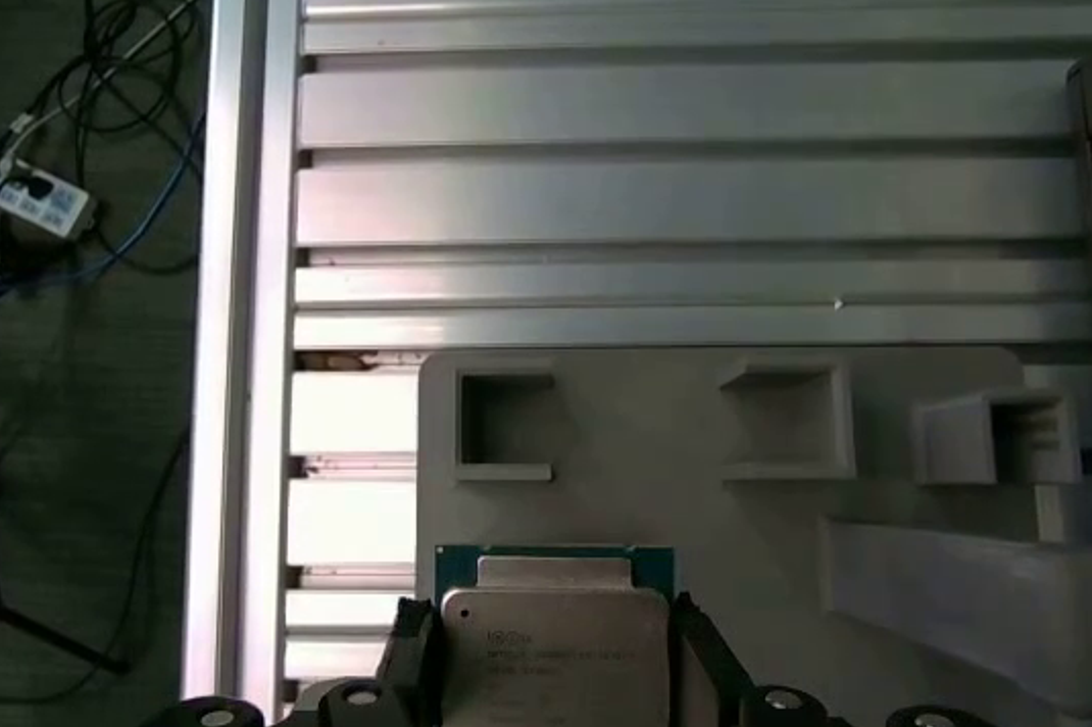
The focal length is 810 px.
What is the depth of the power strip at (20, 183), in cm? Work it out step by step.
Actual span ~ 7.5 cm
Edge pixels: (7, 211), (30, 165)
Span in the image = sqrt((30 - 7)**2 + (211 - 165)**2) = 51 px
Distance from the camera = focal length * actual span / span in the image = 810 * 7.5 / 51 = 119.1 cm
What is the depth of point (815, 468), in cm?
24.7
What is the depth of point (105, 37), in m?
1.243
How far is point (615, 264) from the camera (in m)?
0.305
